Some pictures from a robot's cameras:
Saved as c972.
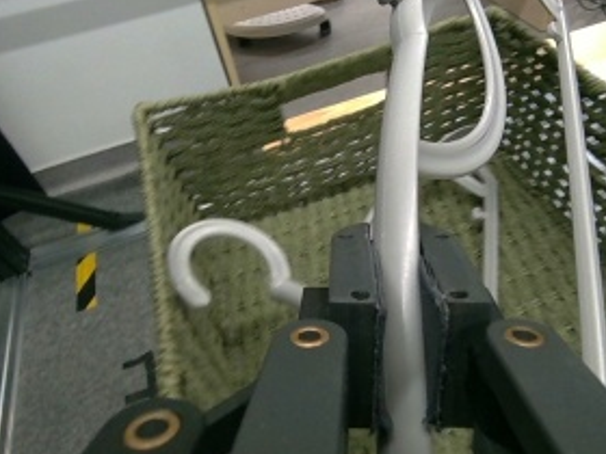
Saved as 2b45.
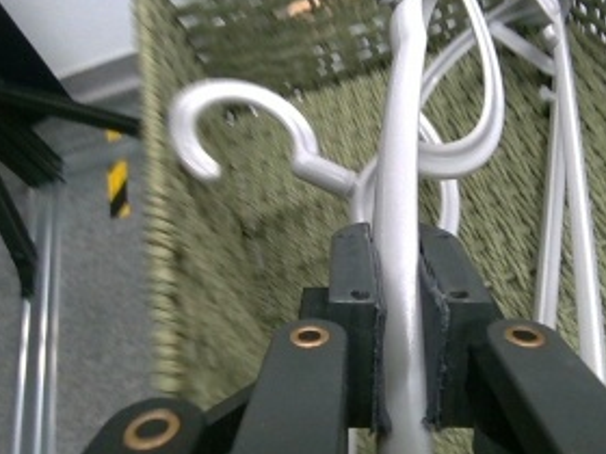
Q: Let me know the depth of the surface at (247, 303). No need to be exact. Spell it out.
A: Two hundred fourteen millimetres.
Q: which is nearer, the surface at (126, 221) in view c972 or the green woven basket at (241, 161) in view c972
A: The green woven basket at (241, 161) in view c972.
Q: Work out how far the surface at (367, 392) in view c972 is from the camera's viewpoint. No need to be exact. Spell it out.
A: Seventy-seven millimetres.
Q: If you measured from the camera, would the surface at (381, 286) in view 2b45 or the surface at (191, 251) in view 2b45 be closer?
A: The surface at (381, 286) in view 2b45.
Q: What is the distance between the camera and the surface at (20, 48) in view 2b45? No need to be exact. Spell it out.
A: One thousand seventy-eight millimetres.
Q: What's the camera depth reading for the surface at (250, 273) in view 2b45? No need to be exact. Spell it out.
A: Two hundred forty-five millimetres.
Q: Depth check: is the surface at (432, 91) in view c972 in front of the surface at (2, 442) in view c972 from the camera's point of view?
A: Yes.
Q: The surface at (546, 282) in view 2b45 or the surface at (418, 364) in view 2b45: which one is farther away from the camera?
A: The surface at (546, 282) in view 2b45.
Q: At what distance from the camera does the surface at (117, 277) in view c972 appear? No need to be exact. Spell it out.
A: One thousand two hundred one millimetres.
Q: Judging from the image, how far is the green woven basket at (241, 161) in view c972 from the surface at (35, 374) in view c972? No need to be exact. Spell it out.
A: Nine hundred fifty-five millimetres.
